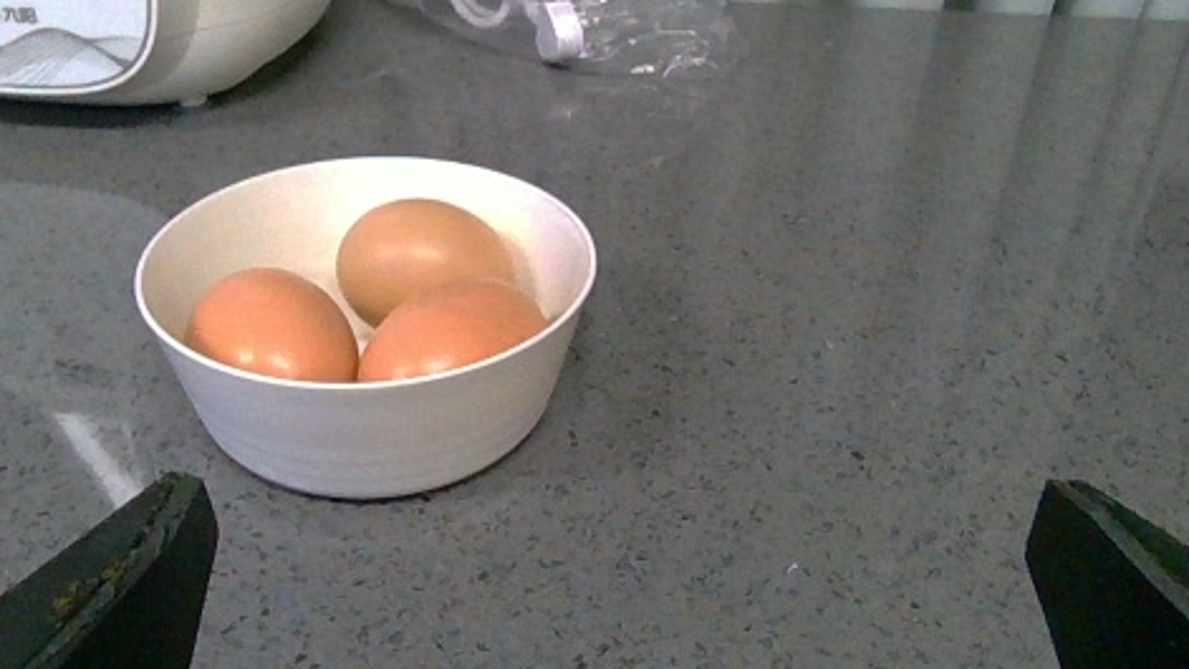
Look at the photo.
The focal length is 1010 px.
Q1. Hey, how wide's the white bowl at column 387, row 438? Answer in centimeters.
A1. roughly 10.3 centimeters

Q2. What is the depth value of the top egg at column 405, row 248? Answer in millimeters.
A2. roughly 282 millimeters

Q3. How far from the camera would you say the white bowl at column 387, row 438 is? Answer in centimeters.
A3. roughly 22.9 centimeters

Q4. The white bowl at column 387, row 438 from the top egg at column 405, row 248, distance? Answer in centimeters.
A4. roughly 6.9 centimeters

